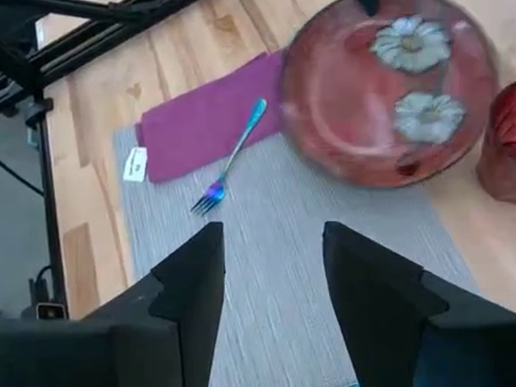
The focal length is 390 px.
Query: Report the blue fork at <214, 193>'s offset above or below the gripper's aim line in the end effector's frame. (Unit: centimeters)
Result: down by 13.9
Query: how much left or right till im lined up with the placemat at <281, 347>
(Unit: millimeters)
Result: right by 33
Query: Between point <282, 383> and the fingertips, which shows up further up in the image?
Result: the fingertips
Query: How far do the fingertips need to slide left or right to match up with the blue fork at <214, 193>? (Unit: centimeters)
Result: left by 4.2
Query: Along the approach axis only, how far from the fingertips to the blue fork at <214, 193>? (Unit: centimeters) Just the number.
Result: 35.6
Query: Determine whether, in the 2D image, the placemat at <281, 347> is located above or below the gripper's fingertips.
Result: below
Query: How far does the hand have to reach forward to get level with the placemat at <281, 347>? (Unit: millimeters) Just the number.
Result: 218
